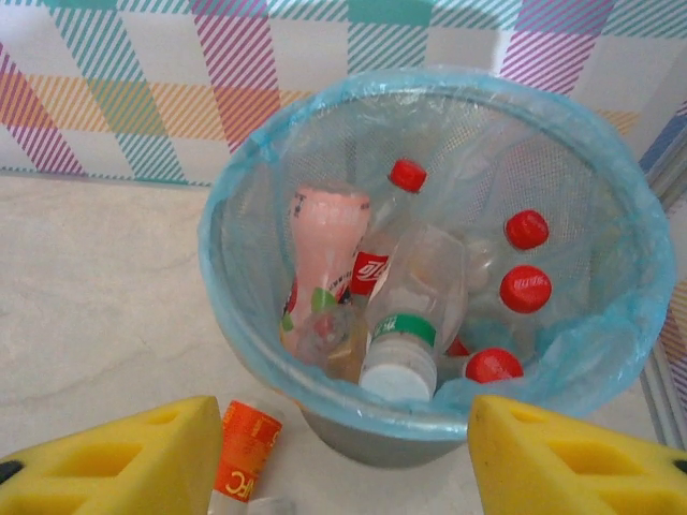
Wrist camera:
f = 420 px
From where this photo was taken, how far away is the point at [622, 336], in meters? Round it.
0.20
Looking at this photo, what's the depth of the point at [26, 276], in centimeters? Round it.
57
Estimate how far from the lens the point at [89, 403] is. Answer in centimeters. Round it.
47
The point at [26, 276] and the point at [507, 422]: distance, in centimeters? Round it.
67
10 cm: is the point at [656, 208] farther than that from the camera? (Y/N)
Y
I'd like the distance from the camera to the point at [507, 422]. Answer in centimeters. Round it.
8
